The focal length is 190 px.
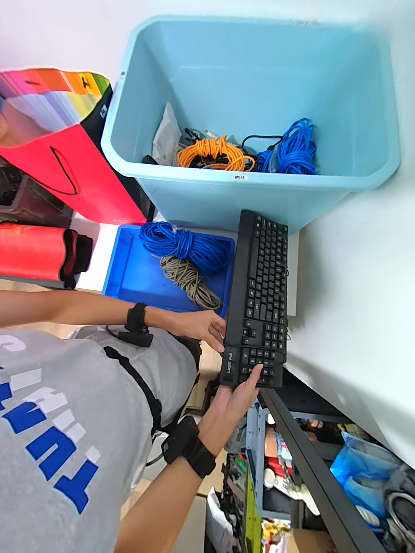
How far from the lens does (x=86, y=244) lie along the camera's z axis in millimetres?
729

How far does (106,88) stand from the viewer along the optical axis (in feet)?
1.343

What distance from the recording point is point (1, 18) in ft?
1.776

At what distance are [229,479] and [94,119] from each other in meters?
1.682

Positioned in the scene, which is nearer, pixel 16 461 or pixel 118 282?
pixel 16 461

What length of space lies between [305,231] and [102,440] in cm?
80.5

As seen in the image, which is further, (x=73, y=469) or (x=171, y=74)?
(x=171, y=74)

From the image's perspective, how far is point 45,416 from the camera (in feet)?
0.606

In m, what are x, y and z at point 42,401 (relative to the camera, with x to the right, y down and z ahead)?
(-0.169, 0.129, 0.191)

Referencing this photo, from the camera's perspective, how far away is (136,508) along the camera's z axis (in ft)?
0.979

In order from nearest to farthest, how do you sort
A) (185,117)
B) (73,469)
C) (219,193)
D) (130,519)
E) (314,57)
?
(73,469) → (130,519) → (219,193) → (314,57) → (185,117)

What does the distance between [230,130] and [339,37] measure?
1.182ft

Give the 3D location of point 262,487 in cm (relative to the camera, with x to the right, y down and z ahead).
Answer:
(17.1, 65.8, 58.0)

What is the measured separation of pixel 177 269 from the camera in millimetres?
655

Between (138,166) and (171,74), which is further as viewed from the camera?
(171,74)

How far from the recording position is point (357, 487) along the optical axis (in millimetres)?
311

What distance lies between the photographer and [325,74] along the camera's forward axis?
21.68 inches

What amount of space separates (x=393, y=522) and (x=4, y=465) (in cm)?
52.0

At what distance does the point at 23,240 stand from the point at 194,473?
840 mm

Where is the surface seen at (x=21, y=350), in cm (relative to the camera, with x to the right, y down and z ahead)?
(-21.2, 8.4, 21.2)

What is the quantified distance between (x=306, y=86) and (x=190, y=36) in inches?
14.62

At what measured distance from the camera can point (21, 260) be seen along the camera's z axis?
2.143 feet

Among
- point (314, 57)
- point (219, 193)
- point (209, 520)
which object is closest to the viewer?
point (219, 193)
